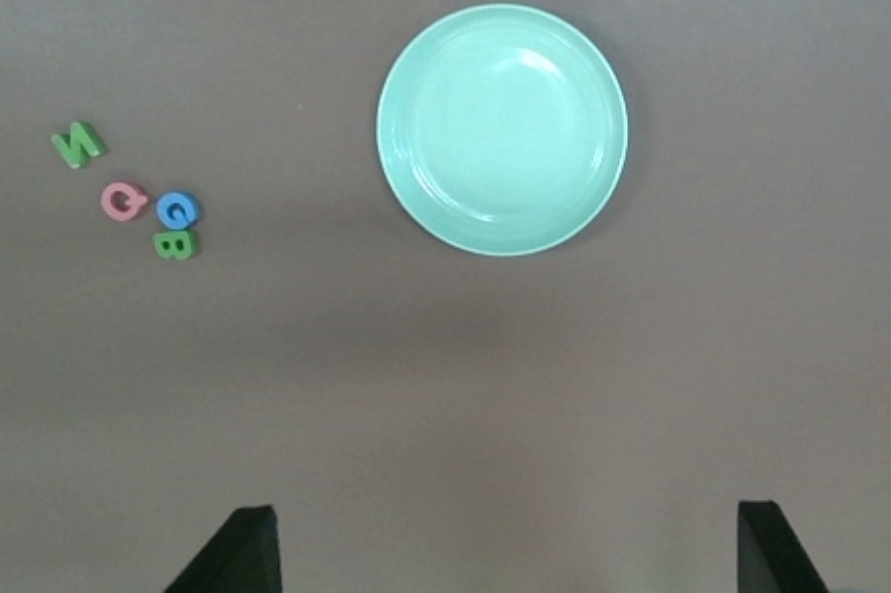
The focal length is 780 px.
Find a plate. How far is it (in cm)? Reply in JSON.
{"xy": [503, 109], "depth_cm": 63.1}
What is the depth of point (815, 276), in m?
0.66
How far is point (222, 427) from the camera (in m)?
0.70
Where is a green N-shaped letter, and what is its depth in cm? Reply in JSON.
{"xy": [79, 145], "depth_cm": 64.6}
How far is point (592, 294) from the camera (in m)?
0.67
